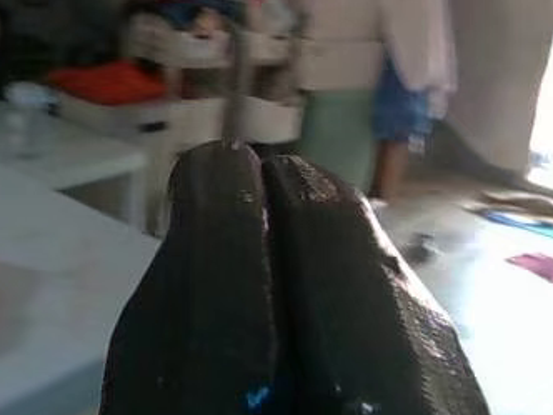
Q1. For the point at column 75, row 267 and the point at column 245, row 222, whose distance to the camera is larger?
A1. The point at column 75, row 267 is farther.

Q2. Does the point at column 105, row 282 appear deeper in the image than the point at column 313, row 239? Return a boolean.
A2. True

Q3. how far away is the point at column 313, row 239 from the point at column 25, row 399
A3. ~17.3 inches

Q4. What distance separates the point at column 20, row 340 from the point at column 75, row 267?
A4. approx 5.0 inches

Q5. How far is the point at column 54, row 402 from where the picture was taken?
A5. 18.8 inches or so.

Q6. Report the depth value at the point at column 25, row 399.
A6. Around 18.0 inches.

Q7. The point at column 20, row 340 — depth?
A7. Close to 20.1 inches.

